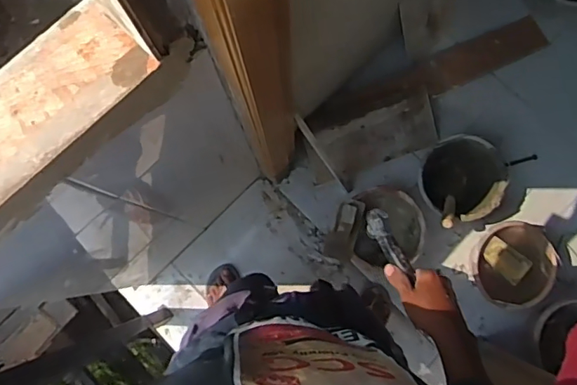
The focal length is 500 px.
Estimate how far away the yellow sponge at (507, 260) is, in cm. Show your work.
Opposite edges: (486, 244), (525, 276)
Real size ~ 13.8 cm
Size in pixels = sqrt((525 - 486)**2 + (276 - 244)**2) = 50 px
Depth = focal length * real size / size in pixels = 500 * 13.8 / 50 = 138.0 cm
